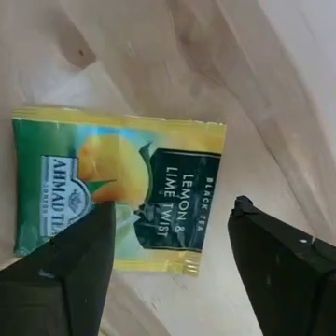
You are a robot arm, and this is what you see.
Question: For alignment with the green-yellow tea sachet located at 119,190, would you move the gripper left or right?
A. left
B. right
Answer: A

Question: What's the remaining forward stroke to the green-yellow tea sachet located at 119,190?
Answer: 0.009 m

